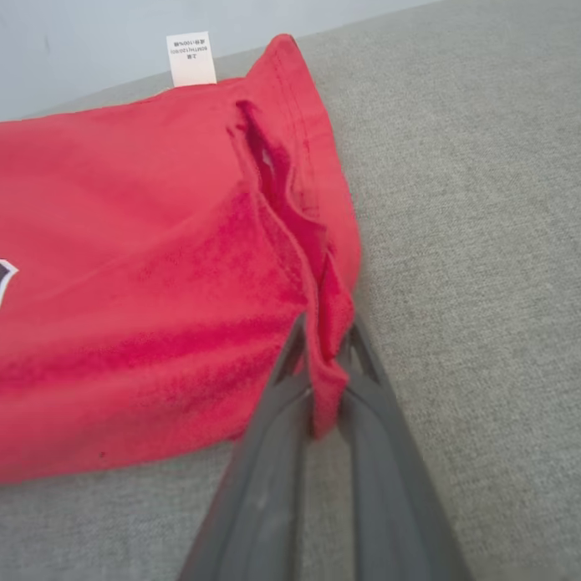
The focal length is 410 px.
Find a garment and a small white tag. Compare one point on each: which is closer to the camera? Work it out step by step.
Garment: pixel (185, 191), depth ≈ 17.1 cm
Small white tag: pixel (188, 44), depth ≈ 28.8 cm
Compare the depths: 17.1 < 28.8
Answer: garment
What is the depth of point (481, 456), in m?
0.108
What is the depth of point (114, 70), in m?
0.501
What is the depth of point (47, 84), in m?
0.498
